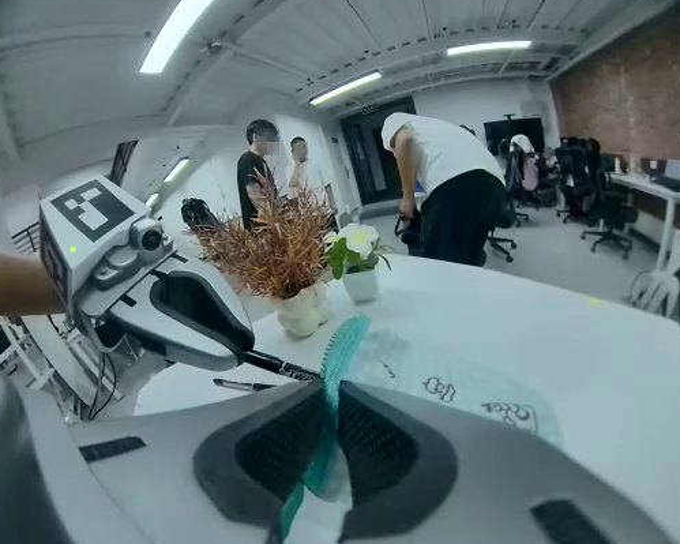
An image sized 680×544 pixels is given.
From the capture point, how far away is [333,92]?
2.610m

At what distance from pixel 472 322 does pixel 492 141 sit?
16.018 feet

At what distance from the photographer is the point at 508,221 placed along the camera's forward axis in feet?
5.248

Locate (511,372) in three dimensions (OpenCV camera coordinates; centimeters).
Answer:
(19.7, 11.2, 18.1)

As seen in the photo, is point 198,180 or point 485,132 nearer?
point 485,132

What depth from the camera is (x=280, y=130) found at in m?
2.820

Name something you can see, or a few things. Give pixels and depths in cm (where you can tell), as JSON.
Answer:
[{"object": "pouch", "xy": [472, 387]}, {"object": "pale flower", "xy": [360, 237], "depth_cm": 33.2}]

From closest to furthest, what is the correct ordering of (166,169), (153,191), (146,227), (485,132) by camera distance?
(146,227)
(485,132)
(166,169)
(153,191)

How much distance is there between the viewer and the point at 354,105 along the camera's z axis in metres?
3.645

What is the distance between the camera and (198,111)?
7.679ft

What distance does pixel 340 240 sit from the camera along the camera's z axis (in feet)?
1.115

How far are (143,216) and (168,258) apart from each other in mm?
43

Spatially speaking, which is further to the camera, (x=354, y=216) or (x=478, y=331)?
(x=354, y=216)

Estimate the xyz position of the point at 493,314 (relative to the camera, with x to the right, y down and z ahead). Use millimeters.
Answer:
(236, 62, 271)

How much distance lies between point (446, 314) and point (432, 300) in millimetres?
44

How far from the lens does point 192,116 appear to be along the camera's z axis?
2398 mm

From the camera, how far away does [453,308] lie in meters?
0.310

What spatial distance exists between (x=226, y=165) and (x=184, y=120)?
1.213 m
